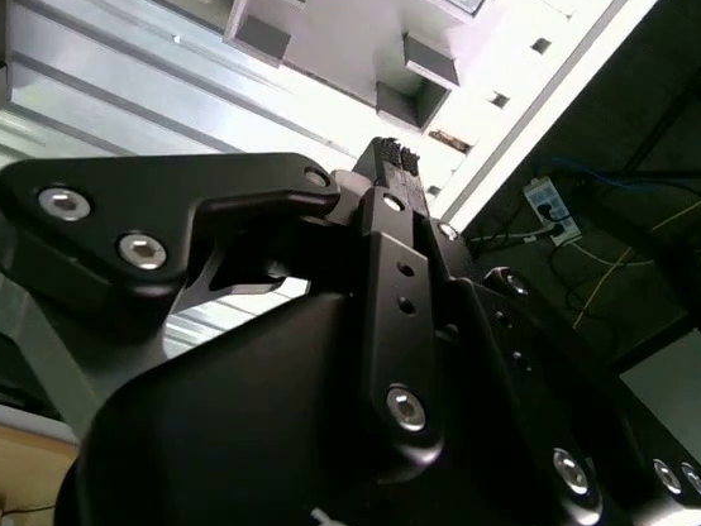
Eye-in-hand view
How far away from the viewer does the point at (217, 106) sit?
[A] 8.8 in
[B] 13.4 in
B
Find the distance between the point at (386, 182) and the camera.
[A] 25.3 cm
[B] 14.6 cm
B
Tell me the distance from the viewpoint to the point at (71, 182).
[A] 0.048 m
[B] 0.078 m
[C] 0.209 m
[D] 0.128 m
B
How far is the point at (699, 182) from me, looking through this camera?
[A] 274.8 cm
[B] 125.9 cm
B
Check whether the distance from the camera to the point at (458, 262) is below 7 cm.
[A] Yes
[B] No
B
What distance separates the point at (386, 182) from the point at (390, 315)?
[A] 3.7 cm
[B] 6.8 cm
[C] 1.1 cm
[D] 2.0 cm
B
